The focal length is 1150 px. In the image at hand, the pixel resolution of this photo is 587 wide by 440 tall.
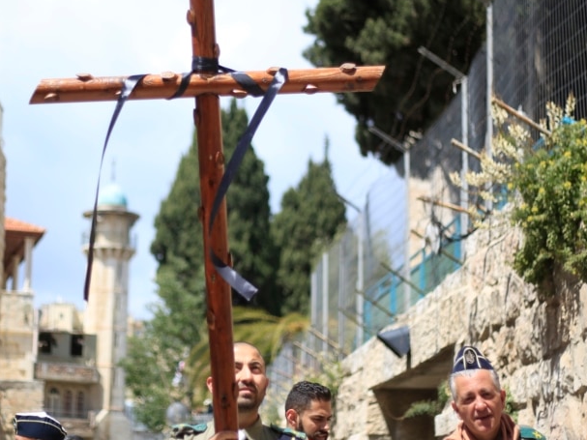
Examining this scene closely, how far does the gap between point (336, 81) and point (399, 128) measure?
2135cm

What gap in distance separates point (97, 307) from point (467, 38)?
158 feet

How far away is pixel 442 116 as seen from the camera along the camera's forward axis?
14176 millimetres

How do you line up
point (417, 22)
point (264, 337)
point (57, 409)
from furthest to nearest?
point (57, 409)
point (264, 337)
point (417, 22)

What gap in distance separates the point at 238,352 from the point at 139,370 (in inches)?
1853

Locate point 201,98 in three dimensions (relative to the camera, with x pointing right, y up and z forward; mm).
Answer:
(-301, 399, 3752)

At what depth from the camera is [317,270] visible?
22.7m

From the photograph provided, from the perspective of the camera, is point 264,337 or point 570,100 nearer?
point 570,100

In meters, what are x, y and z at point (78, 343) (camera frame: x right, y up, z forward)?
(-12.15, -7.01, 64.38)

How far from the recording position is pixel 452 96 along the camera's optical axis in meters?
22.7

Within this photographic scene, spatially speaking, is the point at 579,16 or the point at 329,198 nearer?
the point at 579,16

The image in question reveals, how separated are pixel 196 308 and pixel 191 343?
5.96 feet

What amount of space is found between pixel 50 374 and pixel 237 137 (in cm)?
2142

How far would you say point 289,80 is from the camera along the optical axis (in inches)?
153

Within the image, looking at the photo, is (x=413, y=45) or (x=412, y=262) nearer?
(x=412, y=262)

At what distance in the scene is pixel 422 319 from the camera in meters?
12.9

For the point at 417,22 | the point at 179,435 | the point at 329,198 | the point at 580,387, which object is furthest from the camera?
the point at 329,198

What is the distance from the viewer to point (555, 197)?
26.7 feet

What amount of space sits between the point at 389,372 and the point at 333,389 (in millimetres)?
3621

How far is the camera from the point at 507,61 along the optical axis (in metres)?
11.2

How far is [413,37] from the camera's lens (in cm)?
2304

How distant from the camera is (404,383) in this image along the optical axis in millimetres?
14585

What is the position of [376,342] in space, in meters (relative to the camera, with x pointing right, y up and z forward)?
(1.10, -1.62, 15.24)
